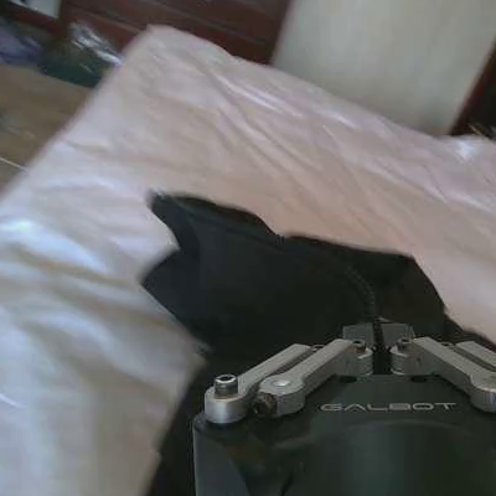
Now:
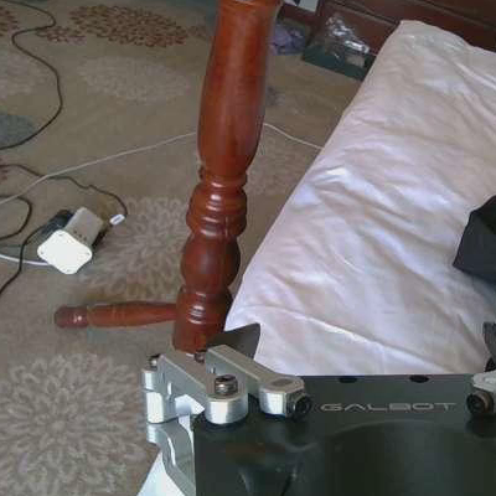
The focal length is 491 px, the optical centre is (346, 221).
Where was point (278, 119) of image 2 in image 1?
[2, 145]
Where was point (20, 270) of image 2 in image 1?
out of view
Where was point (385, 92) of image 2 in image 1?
[116, 109]
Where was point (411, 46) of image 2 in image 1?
[158, 54]
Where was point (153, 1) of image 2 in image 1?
out of view
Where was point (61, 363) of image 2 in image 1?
out of view
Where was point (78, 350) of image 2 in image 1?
out of view
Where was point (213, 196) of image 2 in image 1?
out of view
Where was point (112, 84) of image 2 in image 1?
out of view
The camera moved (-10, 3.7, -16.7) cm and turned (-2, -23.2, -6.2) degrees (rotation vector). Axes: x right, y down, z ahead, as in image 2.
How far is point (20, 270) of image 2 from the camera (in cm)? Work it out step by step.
Same point in image 1: out of view, so can't triangulate
Depth by eye ≈ 119.6 cm
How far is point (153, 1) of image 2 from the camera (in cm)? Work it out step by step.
Same point in image 1: out of view, so can't triangulate
Depth by eye ≈ 303.6 cm
